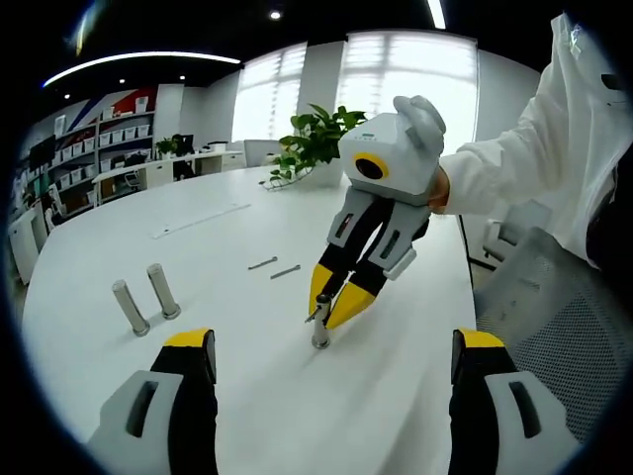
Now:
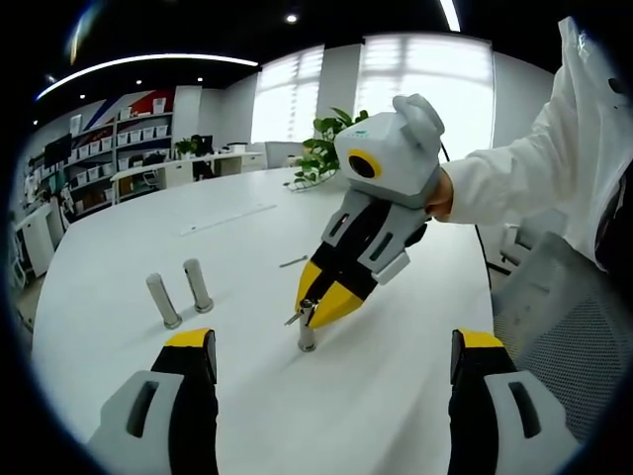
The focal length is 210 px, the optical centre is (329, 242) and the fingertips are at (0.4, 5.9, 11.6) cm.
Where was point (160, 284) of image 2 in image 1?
[125, 291]
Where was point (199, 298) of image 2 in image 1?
[165, 304]
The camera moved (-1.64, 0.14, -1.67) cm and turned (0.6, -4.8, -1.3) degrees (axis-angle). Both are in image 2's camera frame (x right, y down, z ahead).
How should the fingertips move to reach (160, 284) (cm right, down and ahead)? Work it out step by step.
Same point in image 1: (125, 291)
Lens distortion: too large to triangulate
Estimated depth ≈ 16.1 cm
Right of the camera ≈ -17.5 cm
Down from the camera ≈ 4.4 cm
From the fingertips = (right, down, depth) - fingertips = (-17.5, 4.4, 16.1) - (0.4, 5.9, 11.6) = (-17.9, -1.5, 4.5) cm
Is that point where the fingertips would close? no
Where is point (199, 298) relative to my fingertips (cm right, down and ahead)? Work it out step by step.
Same point in image 1: (165, 304)
Lens distortion: too large to triangulate
Estimated depth ≈ 20.5 cm
Right of the camera ≈ -15.2 cm
Down from the camera ≈ 6.6 cm
From the fingertips = (right, down, depth) - fingertips = (-15.2, 6.6, 20.5) - (0.4, 5.9, 11.6) = (-15.6, 0.7, 8.9) cm
Is that point where the fingertips would close? no
